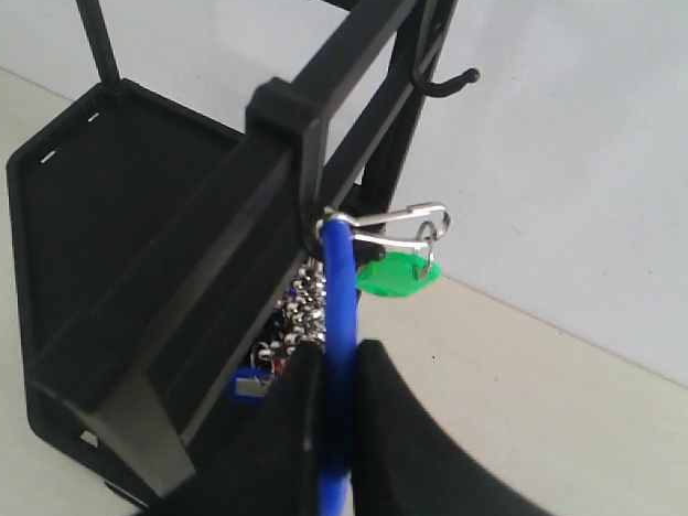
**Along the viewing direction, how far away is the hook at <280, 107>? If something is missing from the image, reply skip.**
10.9 centimetres

